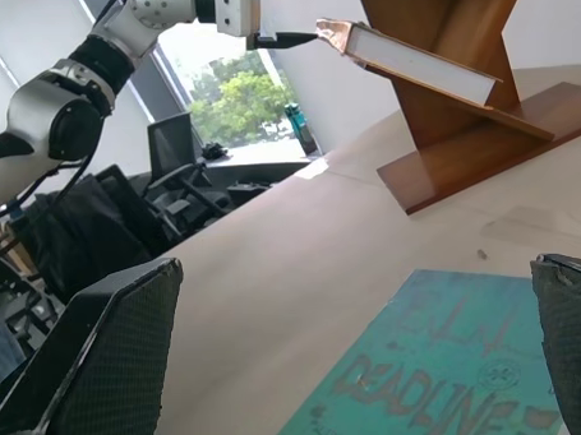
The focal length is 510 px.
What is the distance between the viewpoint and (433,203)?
0.557m

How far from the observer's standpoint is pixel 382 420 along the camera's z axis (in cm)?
30.7

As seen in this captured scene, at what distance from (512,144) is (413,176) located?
4.80 inches

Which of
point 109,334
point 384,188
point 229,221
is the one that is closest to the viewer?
point 109,334

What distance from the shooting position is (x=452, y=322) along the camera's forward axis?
1.152ft

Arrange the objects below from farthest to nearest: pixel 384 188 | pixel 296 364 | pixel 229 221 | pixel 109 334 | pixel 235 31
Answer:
pixel 229 221 > pixel 384 188 > pixel 235 31 > pixel 296 364 > pixel 109 334

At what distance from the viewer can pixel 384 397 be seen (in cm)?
32.1

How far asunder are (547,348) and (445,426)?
0.214m

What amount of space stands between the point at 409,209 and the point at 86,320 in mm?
517

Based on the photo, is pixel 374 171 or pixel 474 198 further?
pixel 374 171

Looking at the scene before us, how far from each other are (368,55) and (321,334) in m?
0.257

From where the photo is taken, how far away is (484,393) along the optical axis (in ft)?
0.937

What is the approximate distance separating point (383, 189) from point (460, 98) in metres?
0.203

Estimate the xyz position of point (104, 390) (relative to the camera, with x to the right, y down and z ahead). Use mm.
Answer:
(-25, 23, 68)

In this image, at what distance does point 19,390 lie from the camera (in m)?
0.061

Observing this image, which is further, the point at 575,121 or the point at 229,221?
the point at 229,221

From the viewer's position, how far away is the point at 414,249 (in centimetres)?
49.8

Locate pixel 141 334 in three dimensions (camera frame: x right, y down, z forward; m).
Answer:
(-0.024, 0.019, 0.081)

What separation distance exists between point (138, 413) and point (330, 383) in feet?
0.985

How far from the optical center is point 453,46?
577 millimetres

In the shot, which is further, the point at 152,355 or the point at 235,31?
the point at 235,31

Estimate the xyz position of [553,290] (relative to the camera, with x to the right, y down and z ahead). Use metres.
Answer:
(0.048, 0.013, 0.090)

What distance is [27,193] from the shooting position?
1.724ft
